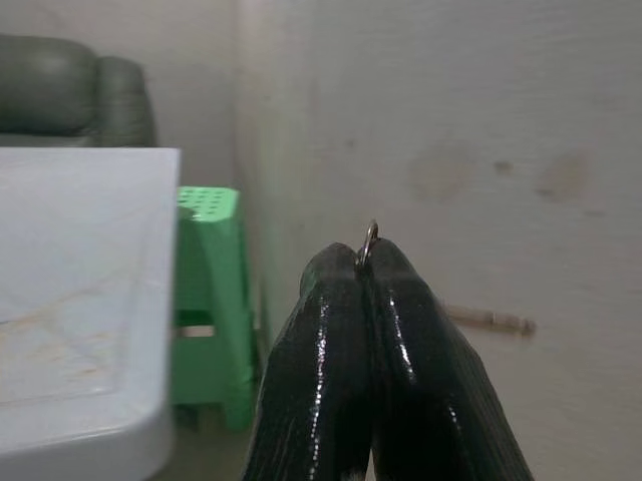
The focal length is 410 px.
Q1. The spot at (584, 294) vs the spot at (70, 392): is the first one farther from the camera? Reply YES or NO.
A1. NO

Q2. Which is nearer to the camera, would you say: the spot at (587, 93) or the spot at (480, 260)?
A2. The spot at (587, 93)

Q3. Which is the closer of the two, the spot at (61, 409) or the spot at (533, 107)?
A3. The spot at (533, 107)

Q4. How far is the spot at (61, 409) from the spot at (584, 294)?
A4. Roughly 269 millimeters

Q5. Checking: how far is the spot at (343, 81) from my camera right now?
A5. Roughly 421 millimeters

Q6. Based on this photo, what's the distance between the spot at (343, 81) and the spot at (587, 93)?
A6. Roughly 290 millimeters

